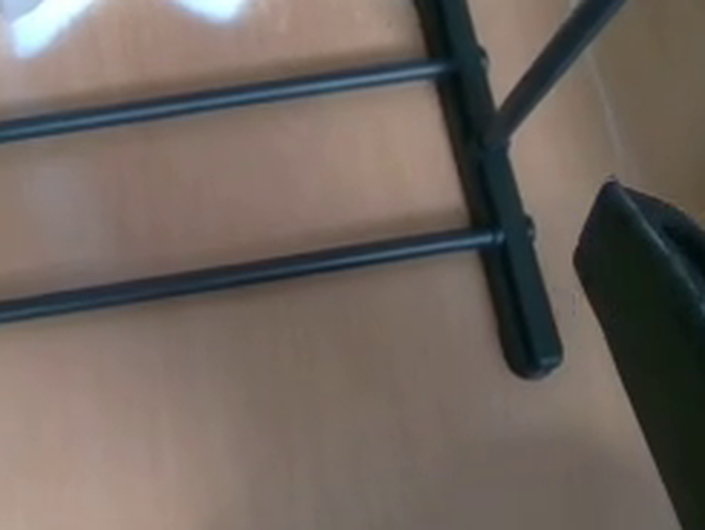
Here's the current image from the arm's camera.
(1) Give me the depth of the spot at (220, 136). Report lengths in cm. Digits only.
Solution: 85.0
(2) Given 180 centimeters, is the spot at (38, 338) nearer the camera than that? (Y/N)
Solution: Y.
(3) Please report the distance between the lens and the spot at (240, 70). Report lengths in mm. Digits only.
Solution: 877
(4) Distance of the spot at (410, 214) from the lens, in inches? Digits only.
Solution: 33.9
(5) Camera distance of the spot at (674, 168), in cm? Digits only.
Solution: 92.2
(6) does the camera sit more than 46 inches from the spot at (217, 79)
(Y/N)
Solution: N.
